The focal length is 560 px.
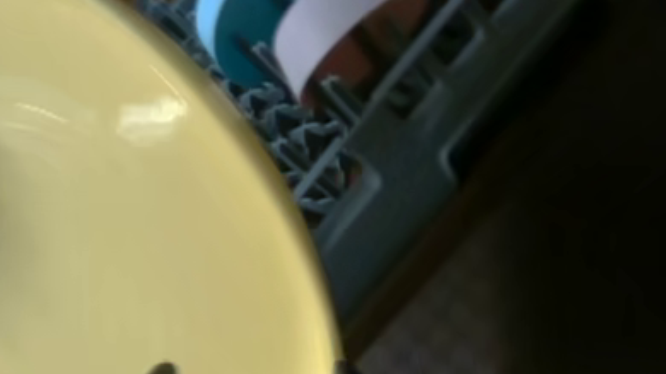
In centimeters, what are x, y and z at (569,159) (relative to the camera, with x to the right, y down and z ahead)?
(13.6, -1.6, 35.0)

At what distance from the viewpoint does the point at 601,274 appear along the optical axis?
1.009 ft

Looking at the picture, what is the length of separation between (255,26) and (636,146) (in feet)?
0.992

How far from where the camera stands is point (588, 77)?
371 millimetres

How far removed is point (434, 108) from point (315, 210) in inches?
3.74

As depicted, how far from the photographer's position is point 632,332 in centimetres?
28.6

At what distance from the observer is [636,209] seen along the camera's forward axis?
316 millimetres

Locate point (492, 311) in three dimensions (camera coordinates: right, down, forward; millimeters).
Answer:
(88, 71, 328)

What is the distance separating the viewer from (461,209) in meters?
0.372

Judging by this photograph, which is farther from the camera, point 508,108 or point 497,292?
point 508,108

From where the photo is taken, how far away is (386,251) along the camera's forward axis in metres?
0.374

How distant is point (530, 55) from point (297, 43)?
147mm

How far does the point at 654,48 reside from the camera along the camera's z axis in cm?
35.7

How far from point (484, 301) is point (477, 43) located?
0.153m

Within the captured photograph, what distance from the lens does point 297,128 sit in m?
0.479

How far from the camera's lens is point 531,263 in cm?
33.0

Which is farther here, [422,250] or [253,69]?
[253,69]

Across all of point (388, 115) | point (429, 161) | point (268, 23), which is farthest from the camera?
point (268, 23)

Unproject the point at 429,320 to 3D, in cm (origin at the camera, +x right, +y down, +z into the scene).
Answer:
(5.7, 8.1, 34.7)

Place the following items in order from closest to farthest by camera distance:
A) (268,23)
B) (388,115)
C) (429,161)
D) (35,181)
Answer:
(35,181) < (388,115) < (429,161) < (268,23)

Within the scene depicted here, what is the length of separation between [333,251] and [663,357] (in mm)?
172

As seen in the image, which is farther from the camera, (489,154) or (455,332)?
(489,154)

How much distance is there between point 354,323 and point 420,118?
5.46 inches
